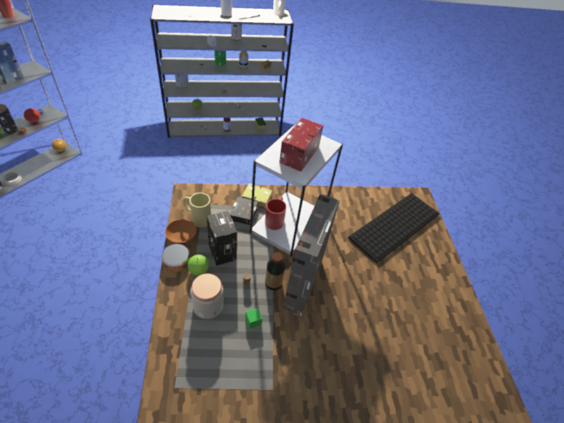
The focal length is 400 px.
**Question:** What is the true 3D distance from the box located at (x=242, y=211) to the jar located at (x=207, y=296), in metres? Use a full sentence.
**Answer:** The 3D distance between the box located at (x=242, y=211) and the jar located at (x=207, y=296) comes to 0.4 metres.

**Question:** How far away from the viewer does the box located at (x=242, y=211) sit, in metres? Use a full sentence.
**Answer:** The camera sees the box located at (x=242, y=211) at a depth of 1.4 metres.

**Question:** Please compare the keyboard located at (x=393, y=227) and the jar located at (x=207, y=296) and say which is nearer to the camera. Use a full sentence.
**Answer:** Between the keyboard located at (x=393, y=227) and the jar located at (x=207, y=296), the one closer to the camera is the jar.

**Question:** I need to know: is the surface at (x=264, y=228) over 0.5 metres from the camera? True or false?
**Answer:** true

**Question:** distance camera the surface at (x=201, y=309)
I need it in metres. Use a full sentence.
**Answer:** Measured from the camera, the surface at (x=201, y=309) is 1.1 metres away.

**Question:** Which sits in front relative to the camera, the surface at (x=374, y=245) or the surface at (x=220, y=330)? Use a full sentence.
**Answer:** Comparing the surface at (x=374, y=245) and the surface at (x=220, y=330), the smaller distance from the camera belongs to the surface at (x=220, y=330).

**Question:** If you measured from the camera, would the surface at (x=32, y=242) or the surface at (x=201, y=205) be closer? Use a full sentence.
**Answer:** Of the surface at (x=32, y=242) and the surface at (x=201, y=205), the shallower in depth is the surface at (x=201, y=205).

